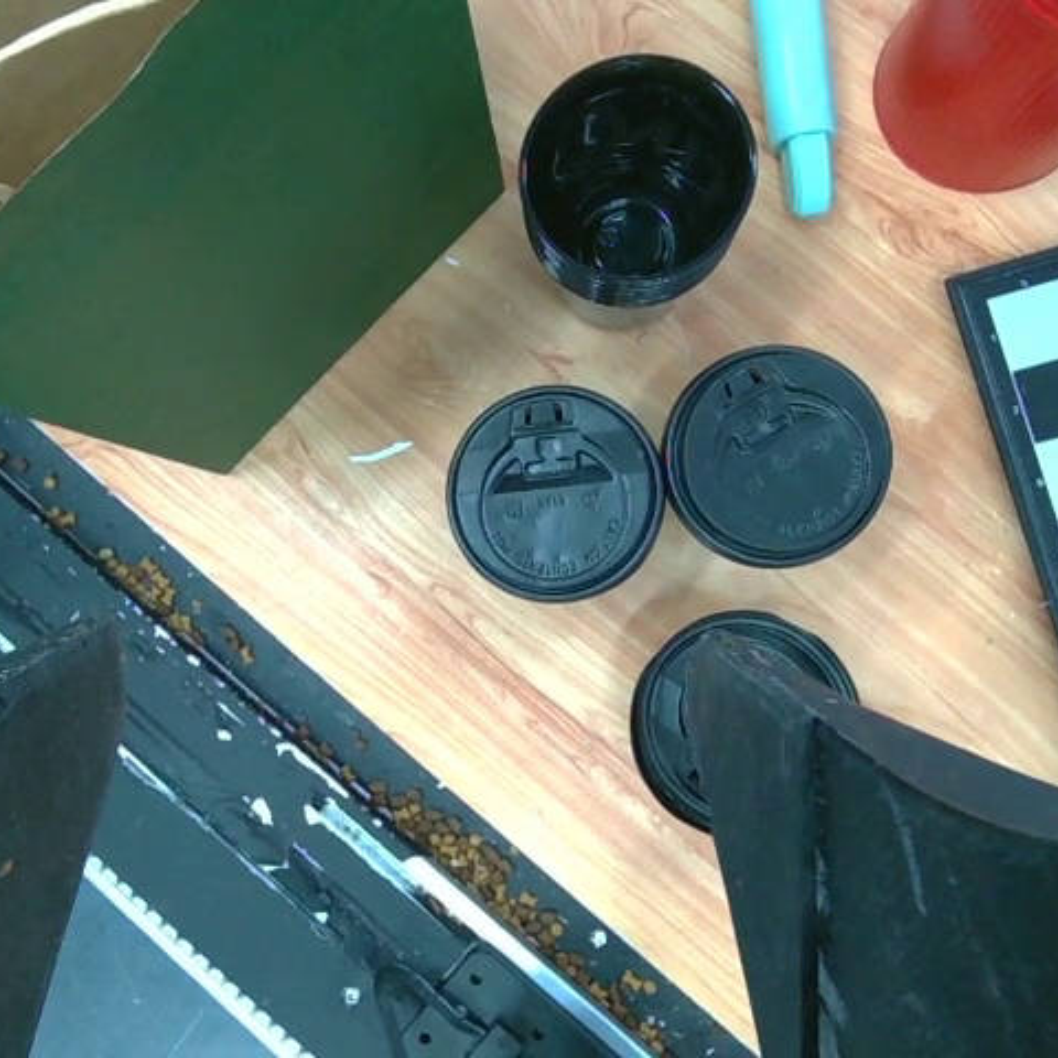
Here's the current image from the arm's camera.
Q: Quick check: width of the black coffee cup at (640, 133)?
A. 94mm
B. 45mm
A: A
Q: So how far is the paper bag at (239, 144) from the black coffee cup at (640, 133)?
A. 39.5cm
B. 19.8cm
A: B
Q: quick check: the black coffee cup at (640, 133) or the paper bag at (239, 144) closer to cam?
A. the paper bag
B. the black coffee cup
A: A
